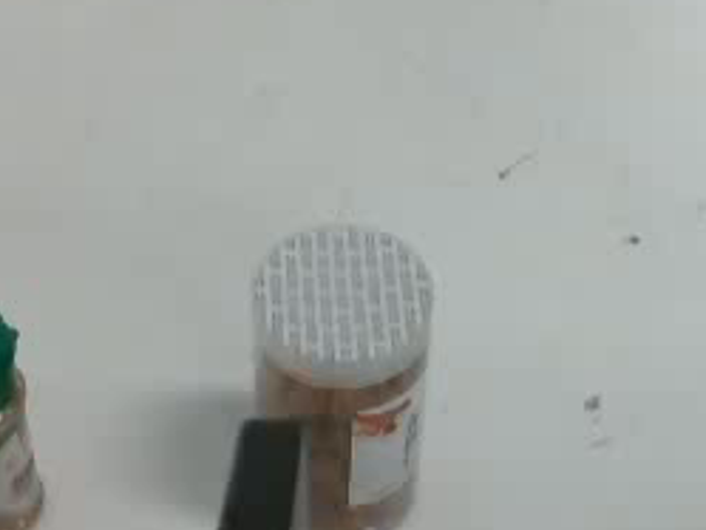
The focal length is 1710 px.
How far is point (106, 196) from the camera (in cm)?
78.8
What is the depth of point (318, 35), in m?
0.870
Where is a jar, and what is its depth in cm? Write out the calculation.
Pixel: (341, 293)
Opposite edges: (256, 385), (423, 385)
Size in the image = 423 - 256 = 167 px
Real size: about 6.0 cm
Distance from the camera = focal length * real size / size in the image = 1710 * 6.0 / 167 = 61.4 cm
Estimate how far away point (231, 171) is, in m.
0.802
